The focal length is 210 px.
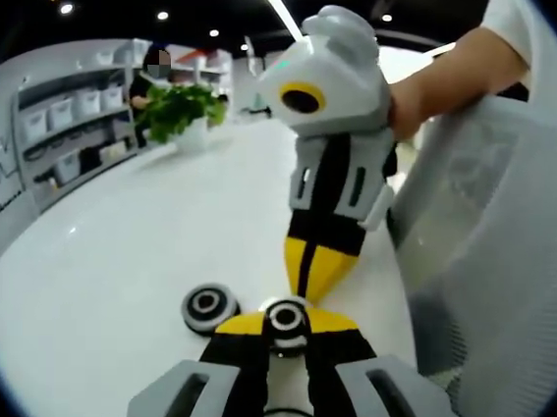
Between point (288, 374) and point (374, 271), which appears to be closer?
point (288, 374)

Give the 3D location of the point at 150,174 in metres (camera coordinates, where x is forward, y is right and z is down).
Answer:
(0.563, -0.400, -0.111)

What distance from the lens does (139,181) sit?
518 millimetres

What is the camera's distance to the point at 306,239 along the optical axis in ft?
0.478

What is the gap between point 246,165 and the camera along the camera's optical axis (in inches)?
19.18

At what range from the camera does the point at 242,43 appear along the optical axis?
3.925m

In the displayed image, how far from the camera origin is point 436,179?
185 mm

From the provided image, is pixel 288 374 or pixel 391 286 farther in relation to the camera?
pixel 391 286

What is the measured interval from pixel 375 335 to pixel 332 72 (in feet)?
0.545

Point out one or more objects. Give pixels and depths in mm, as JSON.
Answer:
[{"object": "wheel", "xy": [286, 318], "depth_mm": 116}]

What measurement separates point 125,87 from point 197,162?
2289 millimetres

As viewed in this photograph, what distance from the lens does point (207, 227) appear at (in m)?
0.258

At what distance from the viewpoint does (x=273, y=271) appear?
0.600 feet

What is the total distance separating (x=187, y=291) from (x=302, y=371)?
0.392 ft

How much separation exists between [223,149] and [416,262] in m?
0.679

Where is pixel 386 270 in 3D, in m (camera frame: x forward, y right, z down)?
(0.167, 0.098, 0.056)

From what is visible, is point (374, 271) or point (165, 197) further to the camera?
point (165, 197)

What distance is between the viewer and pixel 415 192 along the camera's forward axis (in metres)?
0.213
